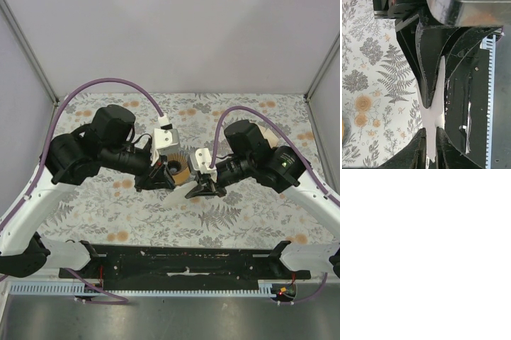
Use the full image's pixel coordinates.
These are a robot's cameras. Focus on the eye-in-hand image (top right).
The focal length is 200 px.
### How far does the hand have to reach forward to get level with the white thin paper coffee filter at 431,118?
37 mm.

